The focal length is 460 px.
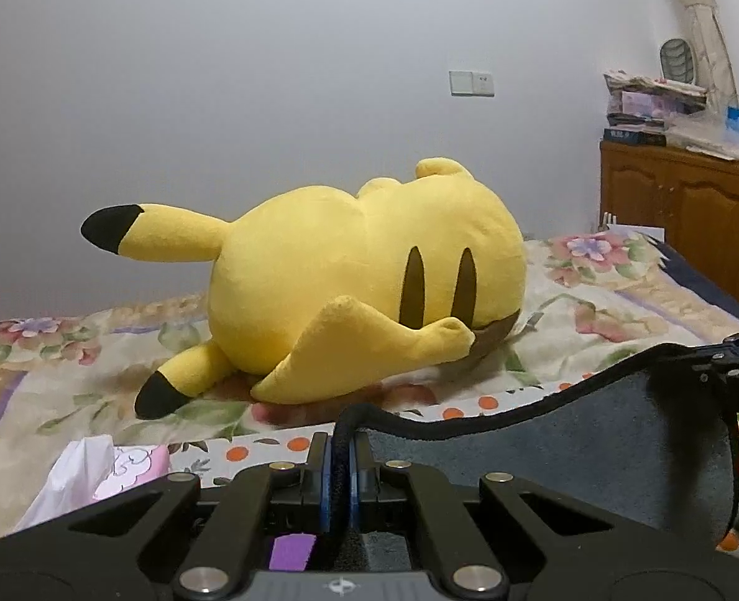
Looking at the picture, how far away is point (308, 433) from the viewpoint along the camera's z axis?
407 mm

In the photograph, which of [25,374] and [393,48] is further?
[393,48]

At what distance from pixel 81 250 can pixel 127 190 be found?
26.7cm

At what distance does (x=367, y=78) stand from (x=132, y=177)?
83.0 centimetres

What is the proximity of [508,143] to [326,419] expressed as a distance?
1450mm

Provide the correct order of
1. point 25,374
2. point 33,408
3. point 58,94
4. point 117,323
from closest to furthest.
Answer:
point 33,408, point 25,374, point 117,323, point 58,94

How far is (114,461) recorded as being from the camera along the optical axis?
279 mm

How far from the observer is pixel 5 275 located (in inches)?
50.77

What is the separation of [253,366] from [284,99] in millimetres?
1148

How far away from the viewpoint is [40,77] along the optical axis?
1.12m

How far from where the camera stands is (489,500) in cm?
8.5

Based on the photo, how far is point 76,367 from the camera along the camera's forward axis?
563 mm

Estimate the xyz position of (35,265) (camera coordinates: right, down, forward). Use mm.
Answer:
(-1163, -147, 1317)

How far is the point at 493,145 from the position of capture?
1.58 metres

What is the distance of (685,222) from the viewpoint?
4.253ft

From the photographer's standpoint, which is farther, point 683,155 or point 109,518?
point 683,155

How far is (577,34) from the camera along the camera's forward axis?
1.49m

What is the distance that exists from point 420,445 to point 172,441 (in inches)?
12.92

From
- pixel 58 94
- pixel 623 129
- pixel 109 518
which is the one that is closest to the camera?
pixel 109 518

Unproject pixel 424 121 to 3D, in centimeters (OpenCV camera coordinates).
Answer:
(19.1, -61.2, 149.9)

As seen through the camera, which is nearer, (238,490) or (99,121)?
(238,490)

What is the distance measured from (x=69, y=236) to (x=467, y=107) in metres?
1.44

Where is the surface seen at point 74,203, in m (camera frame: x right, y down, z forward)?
(-0.972, -0.342, 1.296)
